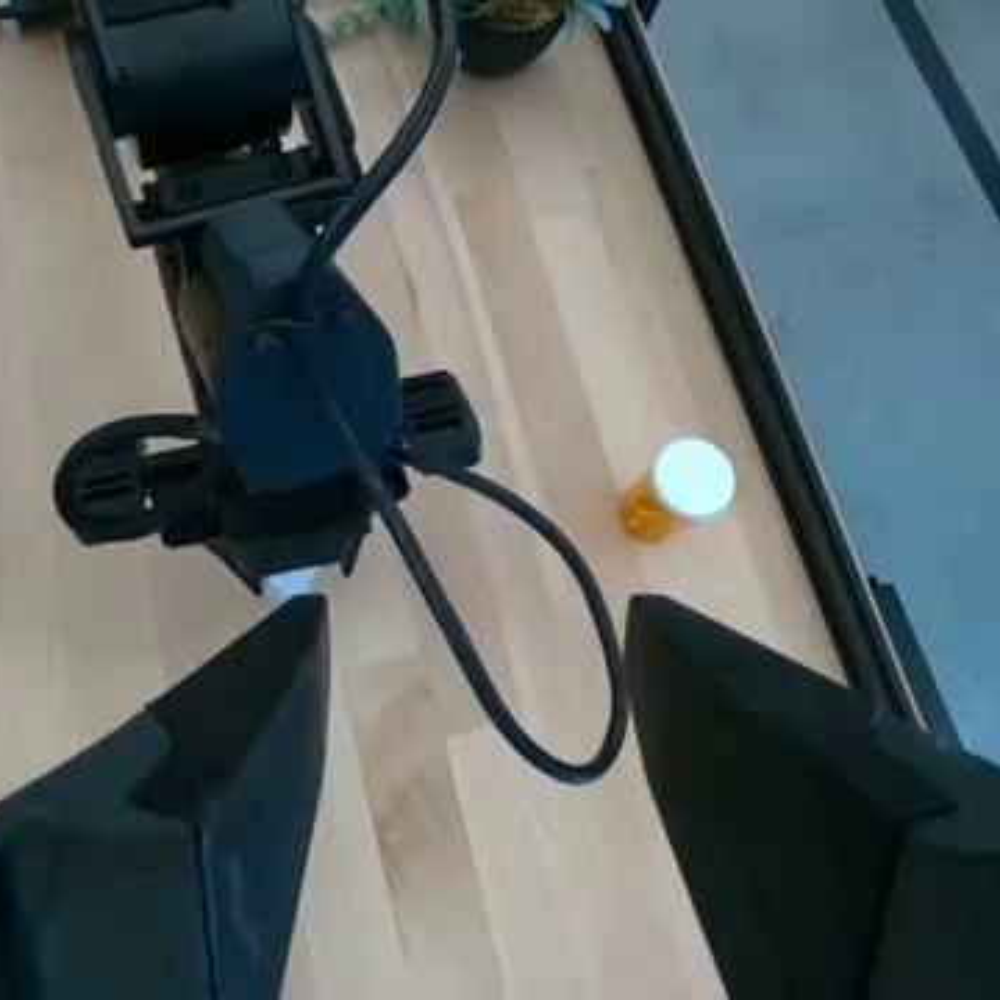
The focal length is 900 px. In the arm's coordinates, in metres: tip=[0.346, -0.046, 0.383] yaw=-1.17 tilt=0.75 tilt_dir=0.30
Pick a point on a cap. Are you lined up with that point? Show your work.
Cap: pixel (693, 470)
Spot straight below the gripper: (332, 804)
Error right in the image: about 0.190 m
Error up in the image: about 0.171 m
Image right, in the arm's axes = (cos(yaw), sin(yaw)) = (cos(-1.17), sin(-1.17)) = (0.390, -0.921)
Image up, in the arm's axes = (-sin(yaw), cos(yaw)) = (0.921, 0.390)
Move = error right * image right + error up * image up = 0.190 * (0.390, -0.921) + 0.171 * (0.921, 0.390) = (0.232, -0.108) m
New position = tip + move = (0.346, -0.046) + (0.232, -0.108) = (0.578, -0.154) m
Length of the move = sqrt(0.232^2 + (-0.108)^2) = 0.256 m
Lined up (within 0.02 m)? 0.256 >= 0.02, so no
